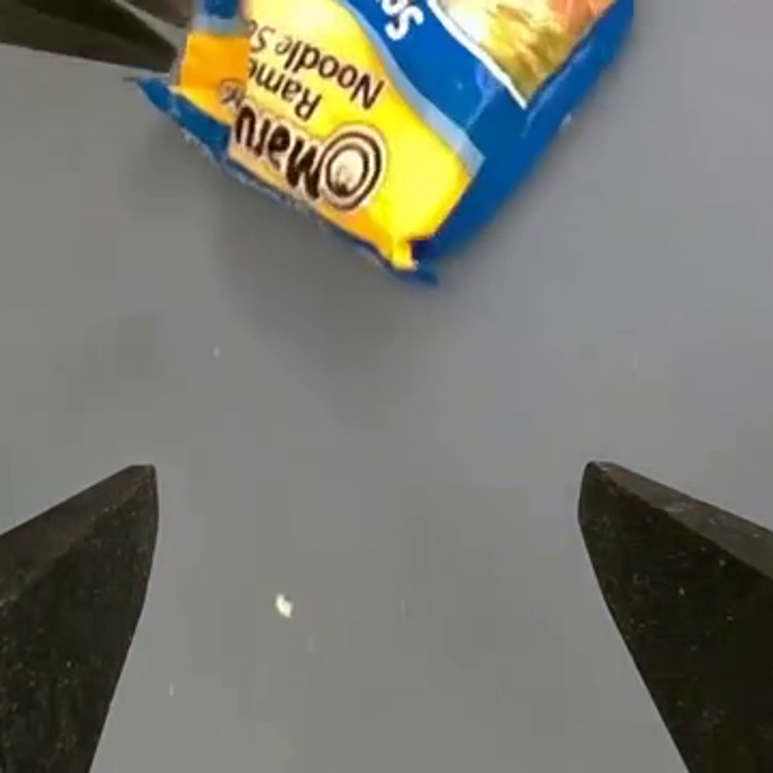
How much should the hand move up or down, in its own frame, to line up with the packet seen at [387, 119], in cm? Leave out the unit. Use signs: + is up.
5.6
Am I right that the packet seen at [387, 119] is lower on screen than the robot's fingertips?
no
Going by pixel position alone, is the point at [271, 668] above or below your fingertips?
below
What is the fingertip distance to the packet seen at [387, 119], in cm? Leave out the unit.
10.7
